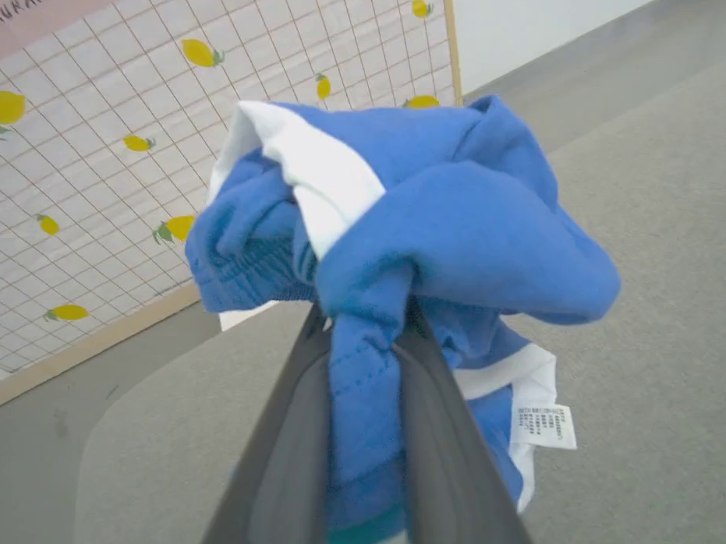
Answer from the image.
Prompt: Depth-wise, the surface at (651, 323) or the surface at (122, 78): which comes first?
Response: the surface at (651, 323)

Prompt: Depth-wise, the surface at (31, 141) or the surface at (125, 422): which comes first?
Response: the surface at (125, 422)

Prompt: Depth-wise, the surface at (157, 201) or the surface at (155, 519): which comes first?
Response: the surface at (155, 519)

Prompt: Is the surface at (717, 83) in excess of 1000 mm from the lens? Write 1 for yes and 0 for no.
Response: 0

